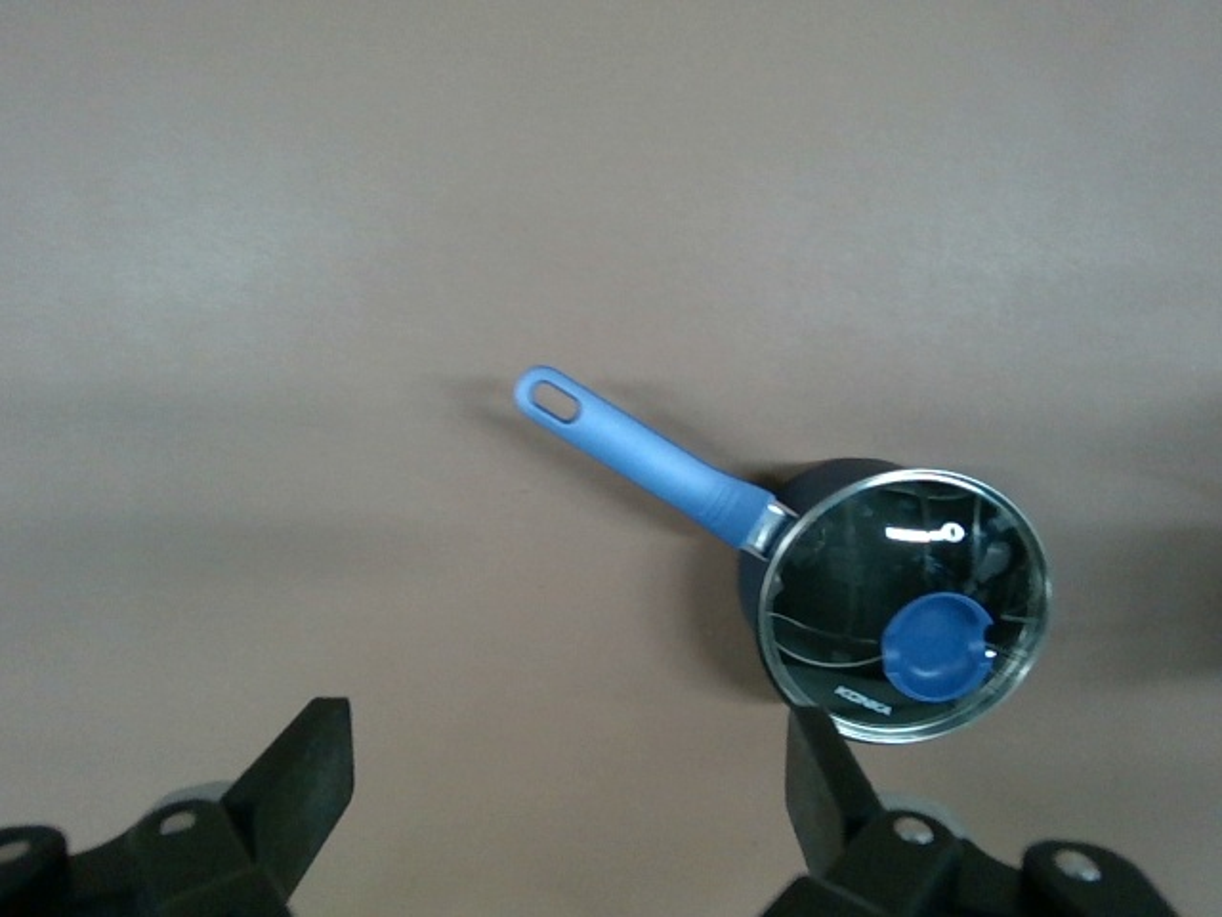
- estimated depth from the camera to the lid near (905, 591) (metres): 0.413
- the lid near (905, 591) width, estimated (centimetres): 16.6
